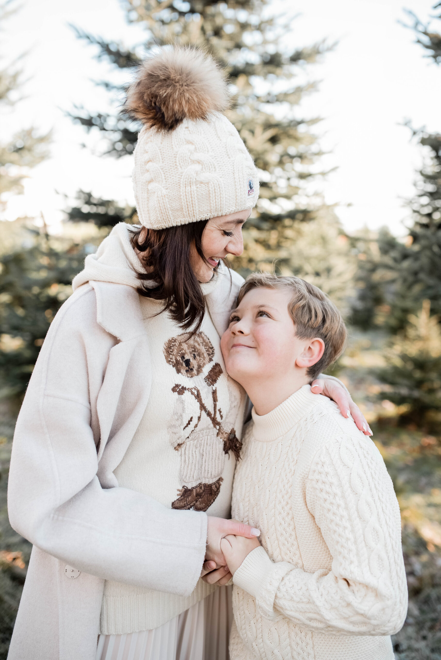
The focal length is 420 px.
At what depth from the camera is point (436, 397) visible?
5980mm

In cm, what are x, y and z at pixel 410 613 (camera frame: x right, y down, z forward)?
(140, 209, 310)

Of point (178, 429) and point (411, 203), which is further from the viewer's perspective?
point (411, 203)

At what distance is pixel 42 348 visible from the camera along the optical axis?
1304 millimetres

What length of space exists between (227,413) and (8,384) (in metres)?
4.91

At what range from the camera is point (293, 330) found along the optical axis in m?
1.73

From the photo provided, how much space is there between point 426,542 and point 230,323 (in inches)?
130

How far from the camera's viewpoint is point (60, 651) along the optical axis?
1.37 m

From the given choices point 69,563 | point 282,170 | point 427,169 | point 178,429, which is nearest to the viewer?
point 69,563

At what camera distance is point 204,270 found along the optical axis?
5.50 ft

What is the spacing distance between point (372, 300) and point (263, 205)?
29.3ft

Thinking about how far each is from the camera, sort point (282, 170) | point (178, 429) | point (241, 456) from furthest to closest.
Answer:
point (282, 170), point (241, 456), point (178, 429)

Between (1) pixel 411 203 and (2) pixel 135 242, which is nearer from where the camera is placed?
(2) pixel 135 242

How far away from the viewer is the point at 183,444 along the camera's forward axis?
5.07 feet

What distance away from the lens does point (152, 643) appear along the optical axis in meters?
1.50

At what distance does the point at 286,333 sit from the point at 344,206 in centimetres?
446

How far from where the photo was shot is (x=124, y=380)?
1.42m

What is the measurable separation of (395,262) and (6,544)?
4884 mm

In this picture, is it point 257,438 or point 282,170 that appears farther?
point 282,170

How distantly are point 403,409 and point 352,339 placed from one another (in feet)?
14.7

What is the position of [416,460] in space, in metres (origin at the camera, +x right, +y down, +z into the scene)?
(2.52, 1.67, 5.39)

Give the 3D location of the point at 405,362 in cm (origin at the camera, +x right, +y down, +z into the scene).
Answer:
(277, 48, 629)

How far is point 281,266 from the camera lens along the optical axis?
221 inches
